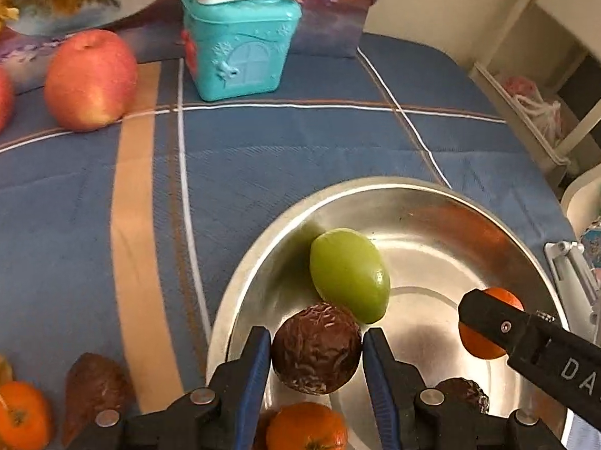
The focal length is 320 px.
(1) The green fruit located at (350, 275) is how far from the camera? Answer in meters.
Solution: 0.152 meters
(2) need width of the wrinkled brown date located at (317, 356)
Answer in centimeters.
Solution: 3.4 centimeters
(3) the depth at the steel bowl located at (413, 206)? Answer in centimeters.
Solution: 19.2 centimeters
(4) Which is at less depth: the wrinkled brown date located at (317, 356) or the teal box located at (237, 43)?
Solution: the wrinkled brown date
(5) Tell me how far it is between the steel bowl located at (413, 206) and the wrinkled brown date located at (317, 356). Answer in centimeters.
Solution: 12.1 centimeters
